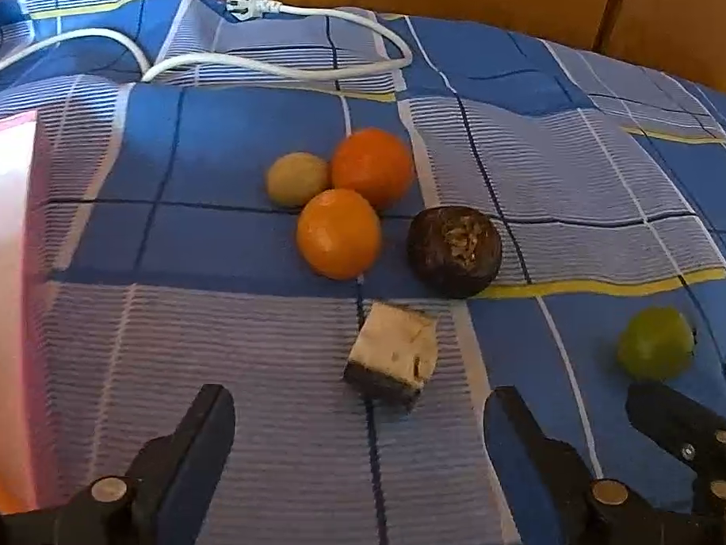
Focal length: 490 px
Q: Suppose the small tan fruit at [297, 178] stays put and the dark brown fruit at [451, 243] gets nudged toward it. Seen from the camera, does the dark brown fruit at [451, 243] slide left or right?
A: Left
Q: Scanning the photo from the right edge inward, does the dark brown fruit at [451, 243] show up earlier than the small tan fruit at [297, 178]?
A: Yes
